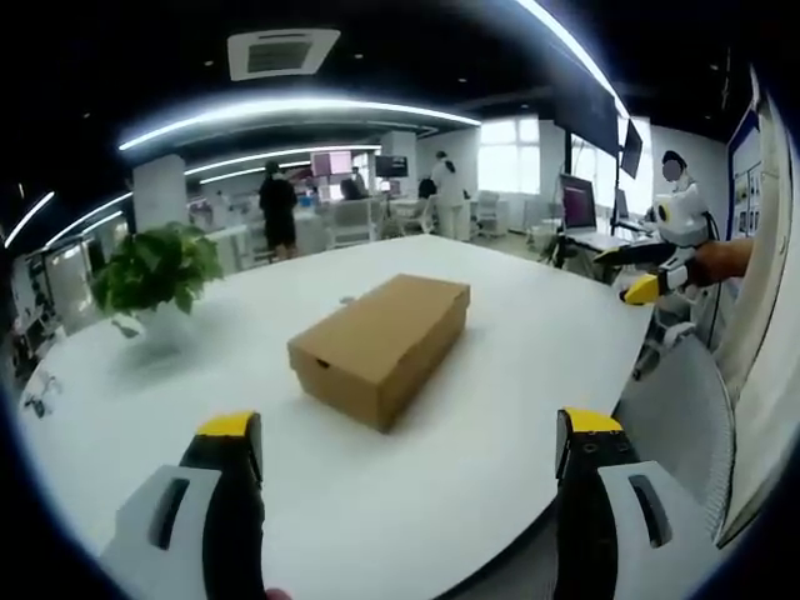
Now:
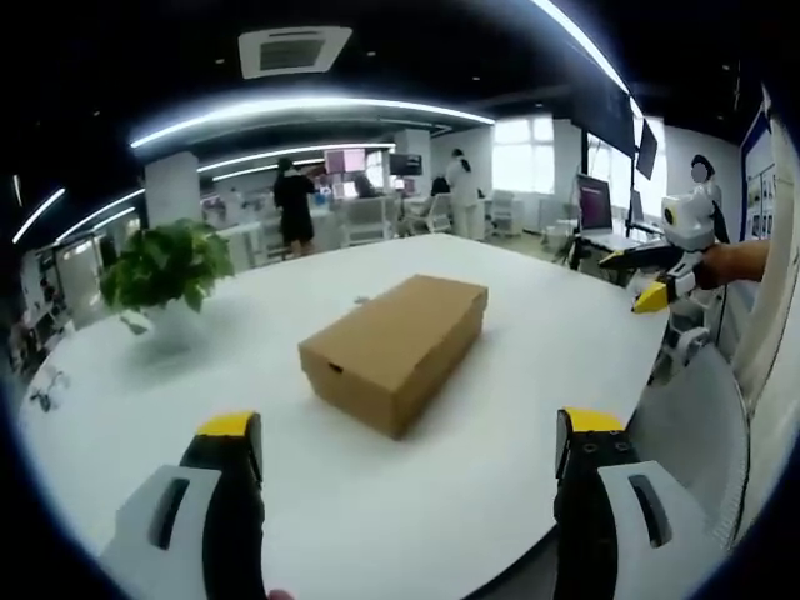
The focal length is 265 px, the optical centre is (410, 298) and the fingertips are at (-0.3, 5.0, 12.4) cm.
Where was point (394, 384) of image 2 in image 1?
[379, 377]
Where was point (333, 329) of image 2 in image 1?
[319, 327]
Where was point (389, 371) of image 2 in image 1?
[374, 366]
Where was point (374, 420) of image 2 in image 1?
[361, 414]
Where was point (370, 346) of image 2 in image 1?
[355, 343]
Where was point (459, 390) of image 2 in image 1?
[443, 385]
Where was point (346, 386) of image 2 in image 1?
[334, 382]
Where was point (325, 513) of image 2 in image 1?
[318, 506]
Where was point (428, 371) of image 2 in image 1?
[410, 367]
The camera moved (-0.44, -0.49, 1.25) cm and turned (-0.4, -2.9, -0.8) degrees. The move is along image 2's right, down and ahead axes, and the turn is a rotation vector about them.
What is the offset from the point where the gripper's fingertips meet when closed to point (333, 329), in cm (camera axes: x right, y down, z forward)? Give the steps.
In image 1: (319, 327)
Lens distortion: small
With the camera's turn undone = (319, 327) rotated by (0.4, 2.9, 0.8) degrees = (333, 324)
Parallax in y = 324 - 329 = -5 px, too small to triangulate
Depth ≈ 35.2 cm
Right of the camera ≈ -10.6 cm
Down from the camera ≈ 4.3 cm
Offset = (right, down, depth) - fingertips = (-10.6, 4.3, 35.2) - (-0.3, 5.0, 12.4) = (-10.3, -0.7, 22.8) cm
Would closing now pinch that exact spot? no
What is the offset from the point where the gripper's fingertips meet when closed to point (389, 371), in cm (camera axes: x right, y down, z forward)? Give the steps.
In image 1: (374, 366)
Lens distortion: small
With the camera's turn undone = (374, 366) rotated by (0.4, 2.9, 0.8) degrees = (387, 363)
Parallax in y = 363 - 371 = -8 px, too small to triangulate
Depth ≈ 27.0 cm
Right of the camera ≈ -2.2 cm
Down from the camera ≈ 7.7 cm
Offset = (right, down, depth) - fingertips = (-2.2, 7.7, 27.0) - (-0.3, 5.0, 12.4) = (-1.9, 2.7, 14.6) cm
Would closing now pinch that exact spot? no
